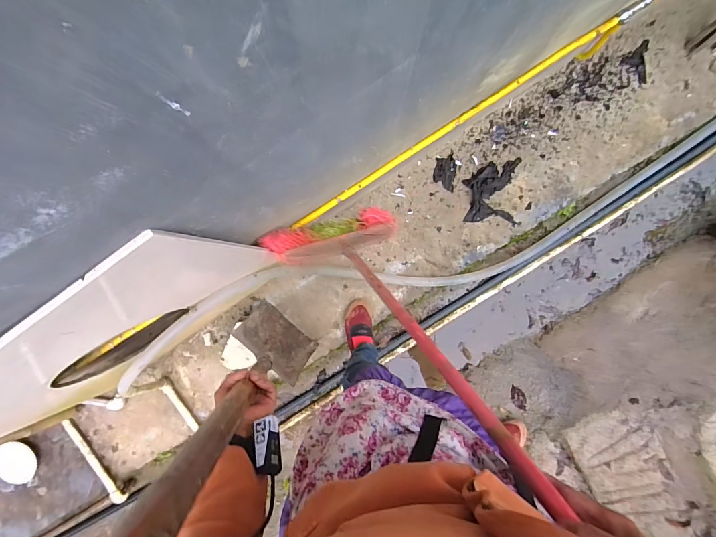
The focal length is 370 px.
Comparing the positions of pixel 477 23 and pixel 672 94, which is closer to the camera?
pixel 477 23

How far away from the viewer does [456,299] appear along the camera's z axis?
1.384 meters

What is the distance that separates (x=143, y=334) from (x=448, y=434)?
89.3cm

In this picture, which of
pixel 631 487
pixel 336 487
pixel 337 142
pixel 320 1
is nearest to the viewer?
pixel 320 1

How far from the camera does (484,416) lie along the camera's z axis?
463mm

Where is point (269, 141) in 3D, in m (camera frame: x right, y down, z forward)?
(-0.104, -0.149, 0.440)

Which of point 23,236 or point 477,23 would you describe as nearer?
point 23,236

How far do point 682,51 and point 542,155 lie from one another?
1.869 ft

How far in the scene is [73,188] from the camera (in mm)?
305

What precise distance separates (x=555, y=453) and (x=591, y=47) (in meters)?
1.316

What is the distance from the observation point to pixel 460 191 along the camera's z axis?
4.234ft

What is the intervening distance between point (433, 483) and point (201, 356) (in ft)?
3.985

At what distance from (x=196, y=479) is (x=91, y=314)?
1.376m

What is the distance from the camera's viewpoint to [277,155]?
0.494 meters

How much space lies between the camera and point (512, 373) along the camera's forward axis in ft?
4.451

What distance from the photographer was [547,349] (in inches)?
53.70

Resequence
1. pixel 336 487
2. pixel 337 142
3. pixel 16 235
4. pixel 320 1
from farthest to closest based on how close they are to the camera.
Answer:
pixel 337 142 > pixel 336 487 > pixel 16 235 > pixel 320 1

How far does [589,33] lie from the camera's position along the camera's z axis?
3.194 feet

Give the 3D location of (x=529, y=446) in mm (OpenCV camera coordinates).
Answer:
(572, 594, 1245)

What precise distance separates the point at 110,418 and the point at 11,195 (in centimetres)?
147.0

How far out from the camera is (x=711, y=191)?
53.25 inches

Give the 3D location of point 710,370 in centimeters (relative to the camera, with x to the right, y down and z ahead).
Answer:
(106.1, 30.7, 112.4)
